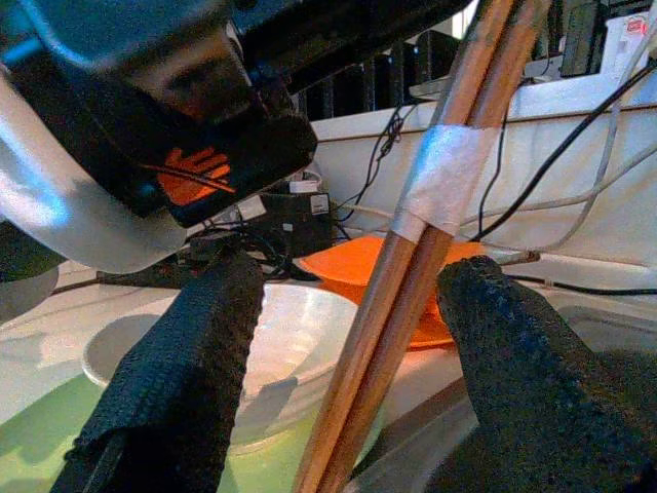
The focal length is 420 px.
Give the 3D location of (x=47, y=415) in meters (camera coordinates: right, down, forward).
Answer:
(-0.193, 0.122, 0.277)

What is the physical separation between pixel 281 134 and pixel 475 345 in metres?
0.059

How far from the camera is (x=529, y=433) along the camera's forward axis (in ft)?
0.215

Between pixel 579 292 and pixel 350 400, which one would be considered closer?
pixel 350 400

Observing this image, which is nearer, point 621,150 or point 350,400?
point 350,400

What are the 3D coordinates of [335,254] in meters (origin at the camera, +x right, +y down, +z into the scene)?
(0.008, 0.019, 0.499)

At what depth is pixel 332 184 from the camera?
79.4 cm

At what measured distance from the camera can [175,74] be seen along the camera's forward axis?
0.061 m

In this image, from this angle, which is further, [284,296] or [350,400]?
[284,296]

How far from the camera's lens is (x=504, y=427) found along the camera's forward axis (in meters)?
0.071

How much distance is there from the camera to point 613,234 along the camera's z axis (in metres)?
0.445

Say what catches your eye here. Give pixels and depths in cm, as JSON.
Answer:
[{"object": "chopsticks", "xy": [431, 217], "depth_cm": 8.6}]

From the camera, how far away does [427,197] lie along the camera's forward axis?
8.6 centimetres

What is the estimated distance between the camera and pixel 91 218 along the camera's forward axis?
71 mm

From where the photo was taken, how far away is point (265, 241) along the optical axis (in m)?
0.710

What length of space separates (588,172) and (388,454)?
0.376 metres

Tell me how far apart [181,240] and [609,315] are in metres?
0.452

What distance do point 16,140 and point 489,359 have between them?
0.091 m
